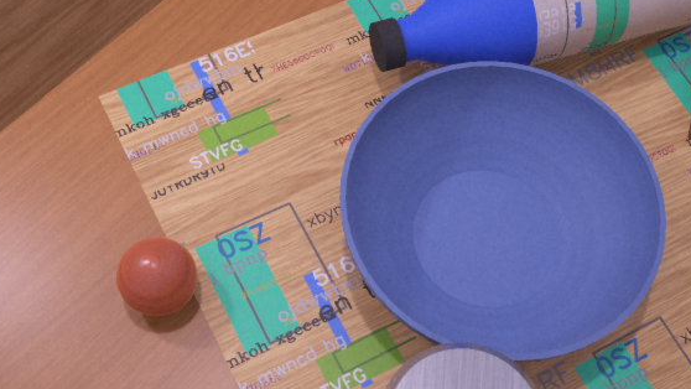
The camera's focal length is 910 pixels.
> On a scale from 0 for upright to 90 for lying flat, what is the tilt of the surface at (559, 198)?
59 deg.
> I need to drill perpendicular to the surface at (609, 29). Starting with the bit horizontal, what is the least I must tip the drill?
13 deg.
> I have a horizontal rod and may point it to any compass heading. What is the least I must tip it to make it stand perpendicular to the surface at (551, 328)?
48 deg.
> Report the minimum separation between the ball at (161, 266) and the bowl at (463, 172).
8.3 cm.
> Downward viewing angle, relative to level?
64 deg.
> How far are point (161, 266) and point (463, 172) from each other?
19.0 cm.
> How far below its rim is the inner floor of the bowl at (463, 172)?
5.0 cm.
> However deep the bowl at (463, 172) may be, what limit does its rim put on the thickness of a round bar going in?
17.1 cm.
